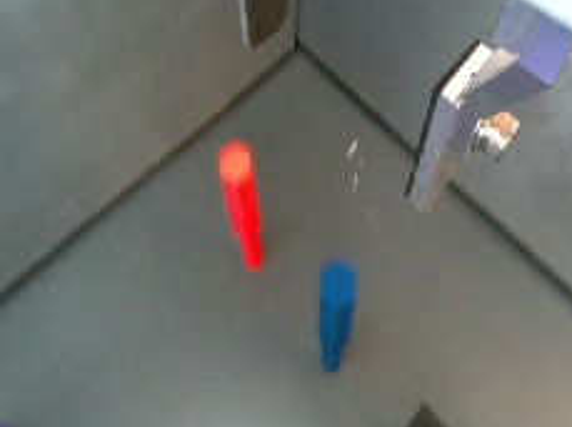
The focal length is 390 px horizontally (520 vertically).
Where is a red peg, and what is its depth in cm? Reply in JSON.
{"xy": [233, 161], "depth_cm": 25.1}
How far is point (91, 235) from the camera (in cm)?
34.0
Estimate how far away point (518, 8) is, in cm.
8.8
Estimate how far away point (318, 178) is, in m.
0.37
